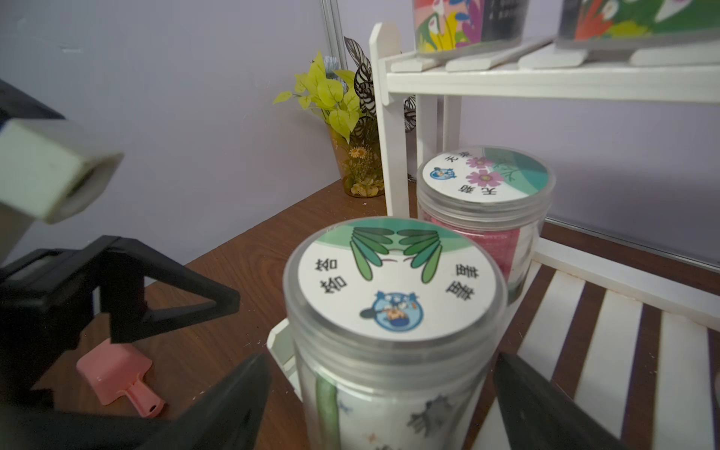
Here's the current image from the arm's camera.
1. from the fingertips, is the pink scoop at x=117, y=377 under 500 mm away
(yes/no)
yes
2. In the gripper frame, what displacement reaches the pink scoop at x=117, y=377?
325 mm left / 209 mm down / 138 mm forward
